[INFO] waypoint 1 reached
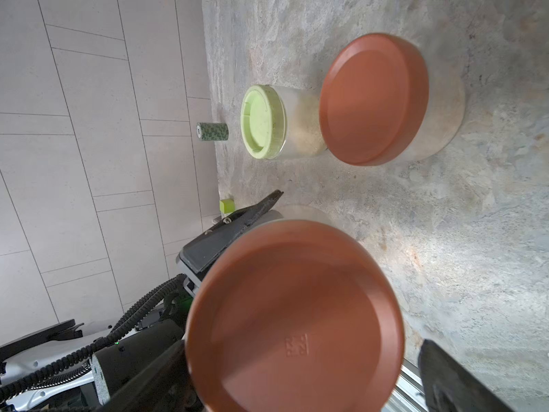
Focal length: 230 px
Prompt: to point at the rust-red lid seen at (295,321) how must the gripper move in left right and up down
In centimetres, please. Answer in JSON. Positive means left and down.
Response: {"left_cm": 0.3, "down_cm": -1.7}

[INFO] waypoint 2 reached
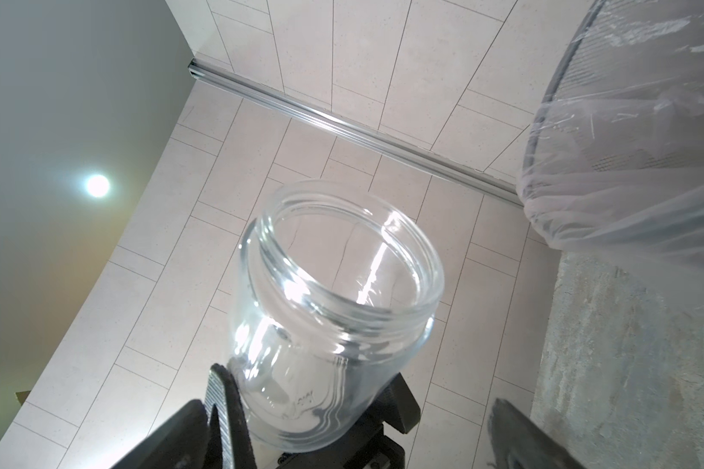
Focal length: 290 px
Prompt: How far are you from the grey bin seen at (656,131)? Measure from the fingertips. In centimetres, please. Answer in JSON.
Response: {"estimate_cm": 32.6}

